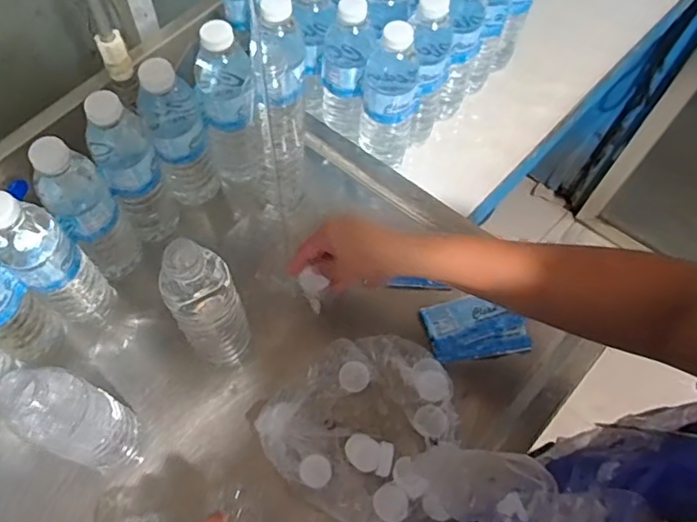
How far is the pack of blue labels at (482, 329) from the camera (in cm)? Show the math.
Endpoints: (427, 336), (525, 319)
Actual size ≈ 10.8 cm
Size in the image = √((525 - 427)² + (336 - 319)²) = 99 px
Focal length ≈ 540 px
Distance = focal length × actual size / size in the image = 540 × 10.8 / 99 = 58.9 cm
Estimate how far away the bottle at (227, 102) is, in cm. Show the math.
Endpoints: (218, 19), (235, 185)
Actual size ≈ 18.5 cm
Size in the image = √((235 - 218)² + (185 - 19)²) = 167 px
Distance = focal length × actual size / size in the image = 540 × 18.5 / 167 = 59.8 cm
